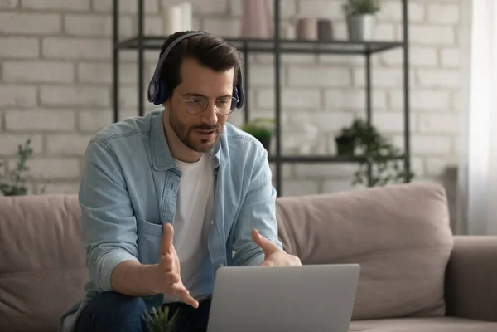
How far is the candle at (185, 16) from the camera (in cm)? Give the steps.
Edge pixels: (185, 2), (187, 30)
True size ≈ 10.8 cm
Size in the image = √((187 − 185)² + (30 − 2)²) = 28 px
Focal length ≈ 1590 px
Depth = focal length × true size ÷ size in the image = 1590 × 10.8 ÷ 28 = 613.3 cm
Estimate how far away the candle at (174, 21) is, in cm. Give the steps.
Edge pixels: (172, 5), (173, 33)
True size ≈ 10.7 cm
Size in the image = √((173 − 172)² + (33 − 5)²) = 28 px
Depth = focal length × true size ÷ size in the image = 1590 × 10.7 ÷ 28 = 607.6 cm
